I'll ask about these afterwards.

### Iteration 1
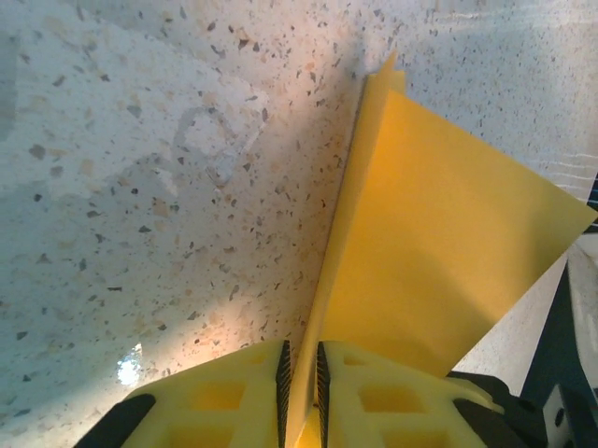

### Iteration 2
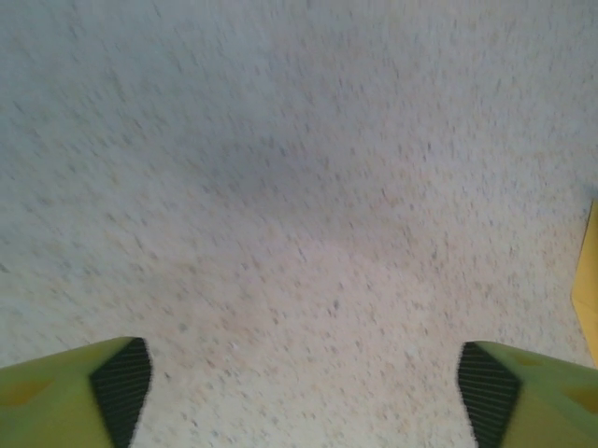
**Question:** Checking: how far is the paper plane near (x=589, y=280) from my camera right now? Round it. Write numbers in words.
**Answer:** thirty-one centimetres

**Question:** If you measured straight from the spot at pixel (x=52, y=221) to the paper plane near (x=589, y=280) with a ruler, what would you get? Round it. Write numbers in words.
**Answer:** forty centimetres

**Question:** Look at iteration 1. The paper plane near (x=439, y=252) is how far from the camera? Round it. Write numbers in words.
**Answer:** twelve centimetres

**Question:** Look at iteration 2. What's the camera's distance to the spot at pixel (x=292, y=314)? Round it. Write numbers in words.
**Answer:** twenty-three centimetres

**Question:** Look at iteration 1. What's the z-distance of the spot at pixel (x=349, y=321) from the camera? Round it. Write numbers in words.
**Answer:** thirteen centimetres

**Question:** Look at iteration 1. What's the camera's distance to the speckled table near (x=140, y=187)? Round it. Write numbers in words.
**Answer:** eight centimetres

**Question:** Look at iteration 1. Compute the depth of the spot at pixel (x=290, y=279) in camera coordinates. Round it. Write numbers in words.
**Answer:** twelve centimetres

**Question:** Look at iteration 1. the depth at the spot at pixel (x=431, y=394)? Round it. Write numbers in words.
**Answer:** six centimetres

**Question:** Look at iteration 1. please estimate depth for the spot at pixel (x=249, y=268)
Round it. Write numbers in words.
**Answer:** eleven centimetres

